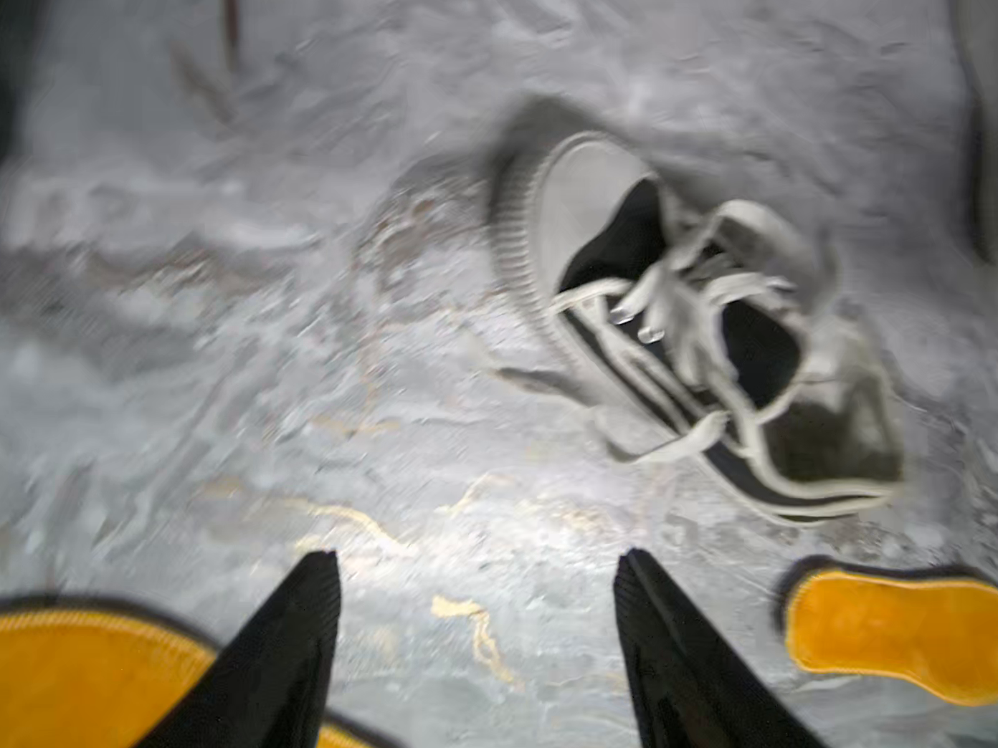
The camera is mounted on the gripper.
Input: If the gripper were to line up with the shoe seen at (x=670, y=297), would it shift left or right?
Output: Right
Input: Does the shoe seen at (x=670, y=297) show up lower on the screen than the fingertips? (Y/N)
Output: N
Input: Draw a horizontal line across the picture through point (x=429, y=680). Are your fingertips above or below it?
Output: Above
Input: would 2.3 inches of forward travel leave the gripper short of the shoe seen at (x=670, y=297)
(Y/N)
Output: Y
